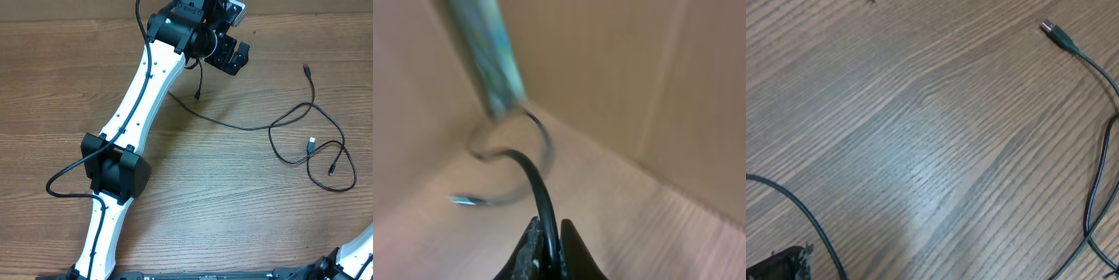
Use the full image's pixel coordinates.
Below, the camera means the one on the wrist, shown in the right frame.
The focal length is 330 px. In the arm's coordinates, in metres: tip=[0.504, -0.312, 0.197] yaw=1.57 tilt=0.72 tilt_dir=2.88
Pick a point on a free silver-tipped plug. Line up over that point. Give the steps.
Free silver-tipped plug: at (1053, 32)
Where the gripper would land: (919, 242)
Error right in the image: about 0.131 m
Error up in the image: about 0.219 m
Image right, in the arm's axes = (cos(yaw), sin(yaw)) = (cos(1.57), sin(1.57)) = (0.001, 1.000)
Image up, in the arm's axes = (-sin(yaw), cos(yaw)) = (-1.000, 0.001)
Move = error right * image right + error up * image up = 0.131 * (0.001, 1.000) + 0.219 * (-1.000, 0.001) = (-0.219, 0.131) m
New position = tip + move = (0.504, -0.312) + (-0.219, 0.131) = (0.285, -0.181) m
Length of the move = sqrt((-0.219)^2 + 0.131^2) = 0.255 m
Lined up to begin with (within 0.02 m)? 0.255 >= 0.02, so no
